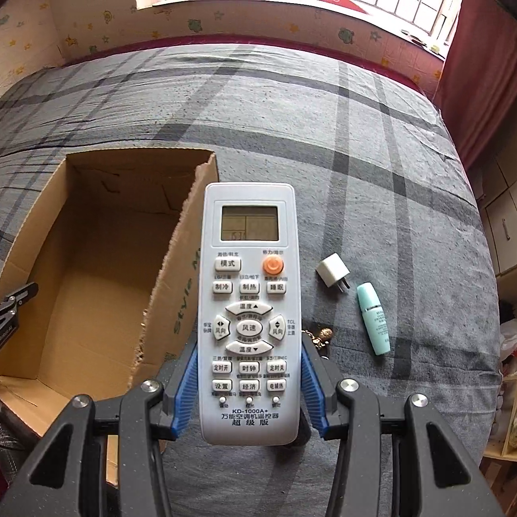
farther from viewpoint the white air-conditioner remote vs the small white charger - the small white charger
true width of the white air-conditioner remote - 5 centimeters
